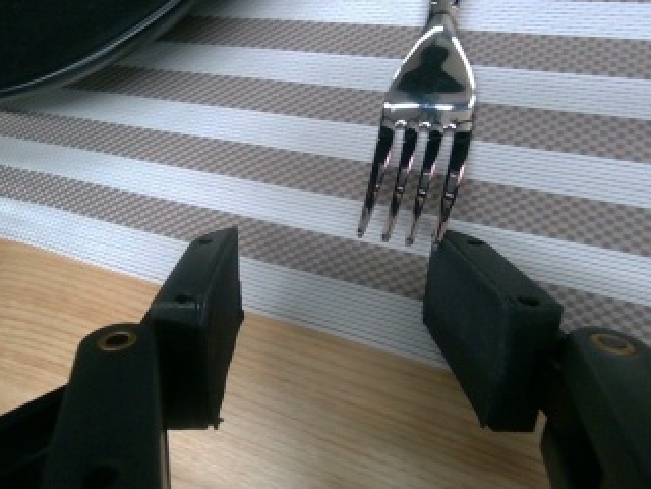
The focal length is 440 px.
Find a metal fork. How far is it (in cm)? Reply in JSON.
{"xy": [422, 131], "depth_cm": 11.6}
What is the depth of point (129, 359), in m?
0.06
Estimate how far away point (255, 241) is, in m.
0.13
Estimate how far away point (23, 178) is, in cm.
15.8
